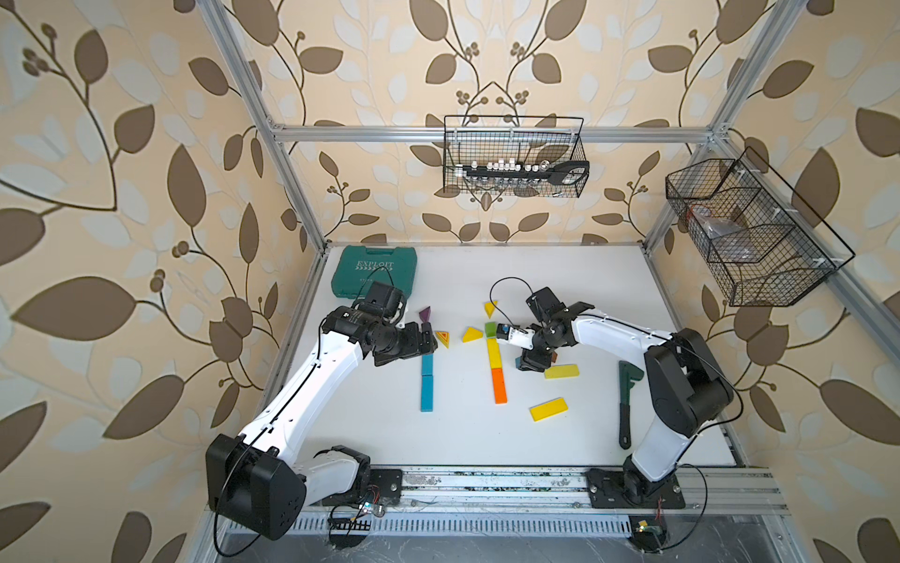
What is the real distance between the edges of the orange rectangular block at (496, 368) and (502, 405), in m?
0.094
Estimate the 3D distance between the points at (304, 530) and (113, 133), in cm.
79.8
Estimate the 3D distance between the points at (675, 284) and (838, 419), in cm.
58.5
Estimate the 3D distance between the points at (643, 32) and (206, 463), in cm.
109.7
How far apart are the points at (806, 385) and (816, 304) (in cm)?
16.5
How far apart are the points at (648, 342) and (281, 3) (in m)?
0.982
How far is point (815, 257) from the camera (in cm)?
64.0
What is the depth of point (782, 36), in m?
0.748
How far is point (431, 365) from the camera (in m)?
0.941
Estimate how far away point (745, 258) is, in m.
0.754
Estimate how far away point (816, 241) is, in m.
0.655
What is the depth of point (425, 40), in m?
0.780
